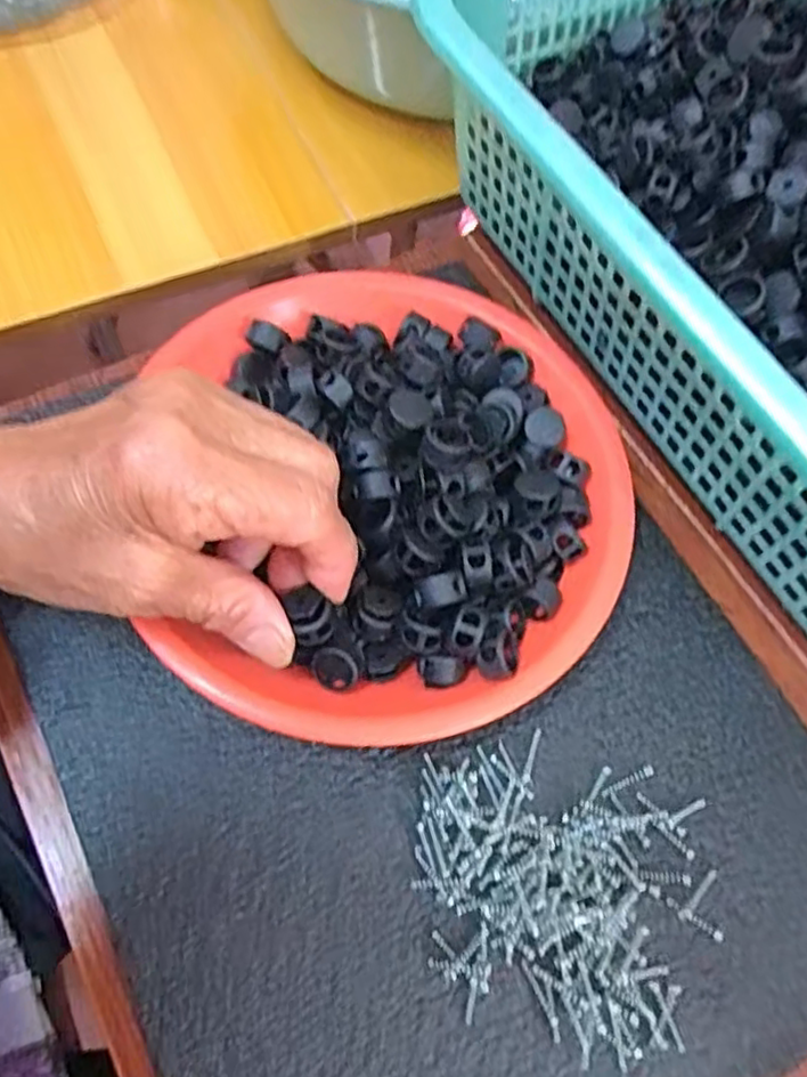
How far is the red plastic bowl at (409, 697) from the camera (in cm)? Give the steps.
Opposite edges: (135, 620), (610, 617)
Actual size ≈ 17.9 cm
Size in the image = √((610 − 135)² + (620 − 617)²) = 475 px
Focal length ≈ 730 px
Distance from the camera = focal length × actual size / size in the image = 730 × 17.9 / 475 = 27.5 cm
